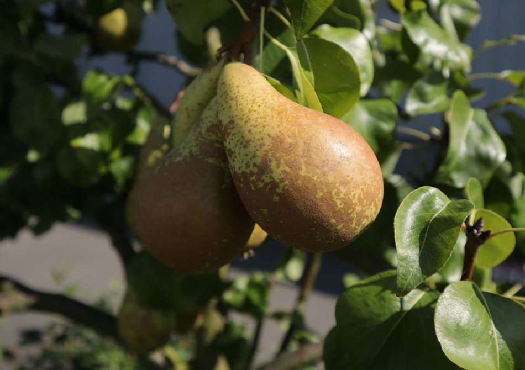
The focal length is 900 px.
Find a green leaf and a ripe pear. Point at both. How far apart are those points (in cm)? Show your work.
Green leaf: at (426, 234), depth ≈ 41.2 cm
Ripe pear: at (296, 165), depth ≈ 39.3 cm
Offset in the image plane ≈ 6.8 cm
Depth offset = 41.2 - 39.3 = 1.9 cm
Straight-line distance = √(offset in the image plane² + depth offset²) = √(6.8² + 1.9²) = 7.1 cm
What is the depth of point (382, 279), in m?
0.484
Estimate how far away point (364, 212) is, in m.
0.405
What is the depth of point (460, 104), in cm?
57.9
